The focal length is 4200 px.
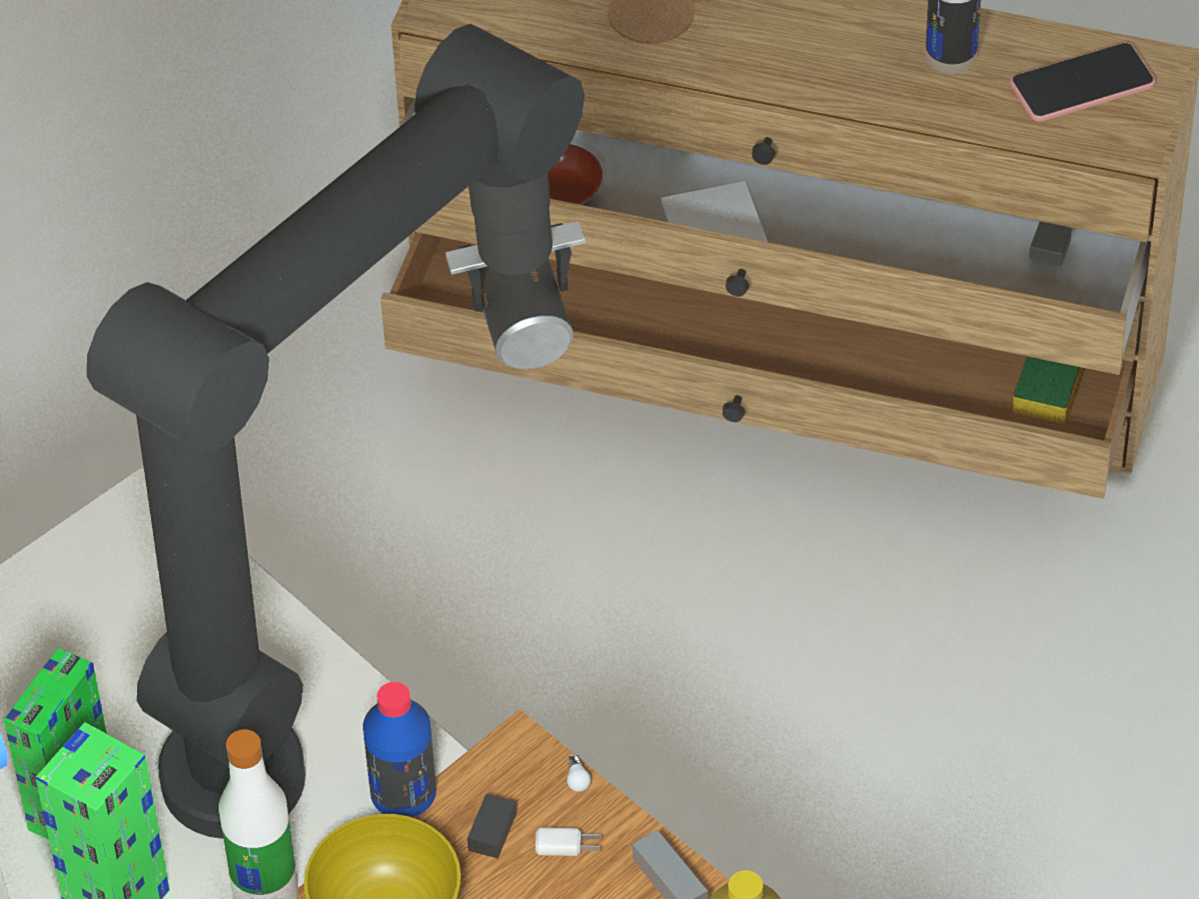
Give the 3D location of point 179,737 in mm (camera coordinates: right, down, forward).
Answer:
(-390, 267, 3898)

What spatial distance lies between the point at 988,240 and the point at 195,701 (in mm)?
1448

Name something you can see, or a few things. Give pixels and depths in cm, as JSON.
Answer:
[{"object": "box", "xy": [102, 820], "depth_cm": 364.9}, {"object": "bottle", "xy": [256, 825], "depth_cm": 369.8}]

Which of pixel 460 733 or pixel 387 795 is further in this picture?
pixel 460 733

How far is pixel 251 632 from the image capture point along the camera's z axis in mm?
3711

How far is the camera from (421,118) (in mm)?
3636

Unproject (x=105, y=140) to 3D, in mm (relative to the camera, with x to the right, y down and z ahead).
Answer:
(-639, -400, 5435)

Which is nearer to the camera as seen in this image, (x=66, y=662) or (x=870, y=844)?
(x=66, y=662)

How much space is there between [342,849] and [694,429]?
1392 millimetres

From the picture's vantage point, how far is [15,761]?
12.432 ft

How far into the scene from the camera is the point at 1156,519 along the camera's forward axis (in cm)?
499.6

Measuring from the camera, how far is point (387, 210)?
3.57 metres

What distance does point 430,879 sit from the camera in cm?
381.2

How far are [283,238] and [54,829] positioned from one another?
1.925 feet

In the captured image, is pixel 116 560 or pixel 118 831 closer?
pixel 118 831

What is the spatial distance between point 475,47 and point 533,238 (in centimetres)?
21.4

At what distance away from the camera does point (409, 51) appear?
15.832ft

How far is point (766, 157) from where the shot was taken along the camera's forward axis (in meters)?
4.75
